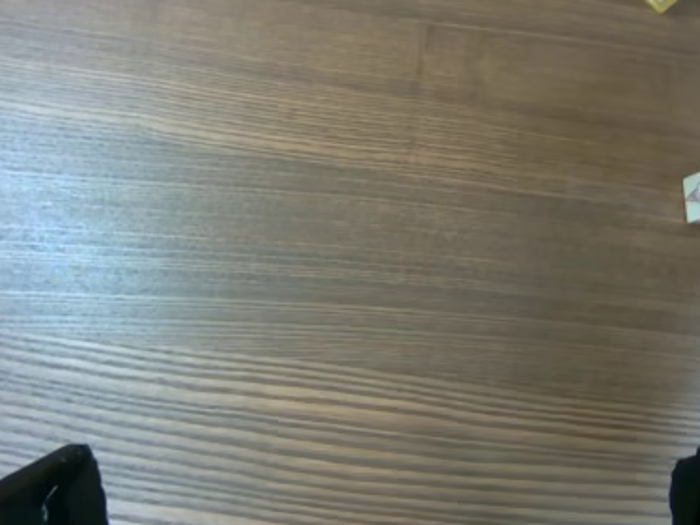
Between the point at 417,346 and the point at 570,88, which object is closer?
the point at 417,346

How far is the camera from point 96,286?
1.167ft

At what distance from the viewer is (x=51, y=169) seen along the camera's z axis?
0.363 metres

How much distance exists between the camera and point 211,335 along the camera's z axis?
0.356 meters

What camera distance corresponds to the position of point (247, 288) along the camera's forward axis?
1.182 feet

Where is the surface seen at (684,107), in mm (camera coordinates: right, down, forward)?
(226, -105, 391)

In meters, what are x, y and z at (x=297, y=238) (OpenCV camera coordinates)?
(-0.030, -0.014, 0.366)

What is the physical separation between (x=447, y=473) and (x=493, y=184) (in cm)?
17.8

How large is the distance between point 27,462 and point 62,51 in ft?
0.774

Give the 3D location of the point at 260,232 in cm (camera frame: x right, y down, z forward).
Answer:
(-5.2, -1.8, 36.5)

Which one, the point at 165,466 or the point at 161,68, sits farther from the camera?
the point at 161,68

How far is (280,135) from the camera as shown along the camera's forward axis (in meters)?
0.373

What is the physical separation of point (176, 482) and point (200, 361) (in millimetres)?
68

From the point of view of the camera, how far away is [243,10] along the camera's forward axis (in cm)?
38.2

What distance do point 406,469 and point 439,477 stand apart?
2.1 centimetres

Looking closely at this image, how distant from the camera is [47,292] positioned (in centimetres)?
35.4

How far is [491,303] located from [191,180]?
0.639 feet

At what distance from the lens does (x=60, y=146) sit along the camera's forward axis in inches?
14.37

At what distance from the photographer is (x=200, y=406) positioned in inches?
13.79

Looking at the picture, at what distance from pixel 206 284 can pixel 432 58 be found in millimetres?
199
